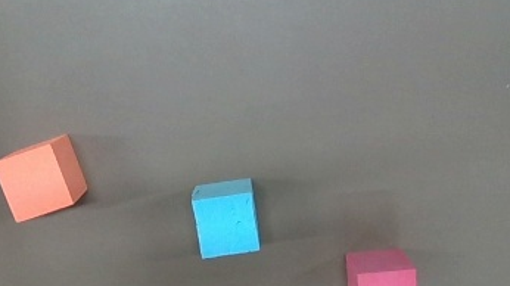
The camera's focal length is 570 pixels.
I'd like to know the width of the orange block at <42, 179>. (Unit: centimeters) 7.8 cm.
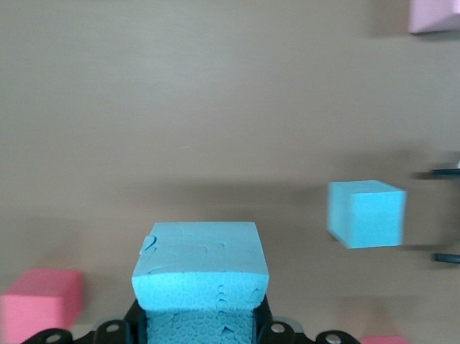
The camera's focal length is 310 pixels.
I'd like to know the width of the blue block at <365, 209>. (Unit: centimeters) 8.8 cm.
